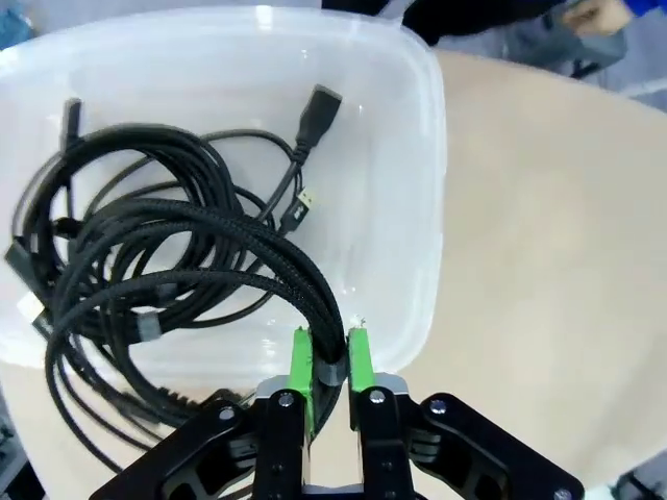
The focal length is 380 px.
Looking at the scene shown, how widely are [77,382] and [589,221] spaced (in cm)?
56.2

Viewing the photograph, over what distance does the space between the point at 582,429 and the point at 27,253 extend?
610mm

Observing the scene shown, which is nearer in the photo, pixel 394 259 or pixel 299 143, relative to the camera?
pixel 394 259

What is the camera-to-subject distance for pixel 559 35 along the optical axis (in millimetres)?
822

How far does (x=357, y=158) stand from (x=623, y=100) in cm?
34.8

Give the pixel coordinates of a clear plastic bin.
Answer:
(422,156)

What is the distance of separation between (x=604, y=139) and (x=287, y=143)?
1.136 ft

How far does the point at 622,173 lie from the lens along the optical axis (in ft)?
1.116

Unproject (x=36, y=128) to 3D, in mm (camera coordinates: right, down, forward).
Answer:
(-252, -109, 238)

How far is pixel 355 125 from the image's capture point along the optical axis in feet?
0.941

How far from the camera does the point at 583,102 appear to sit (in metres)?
0.322

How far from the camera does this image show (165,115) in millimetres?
270

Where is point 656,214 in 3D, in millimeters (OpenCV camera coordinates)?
(417, -55, 356)

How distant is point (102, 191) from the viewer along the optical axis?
275mm

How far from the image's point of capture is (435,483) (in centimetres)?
37.5

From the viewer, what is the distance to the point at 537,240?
33.8 centimetres

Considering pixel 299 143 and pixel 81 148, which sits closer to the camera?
pixel 81 148

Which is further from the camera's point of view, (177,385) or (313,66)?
(177,385)
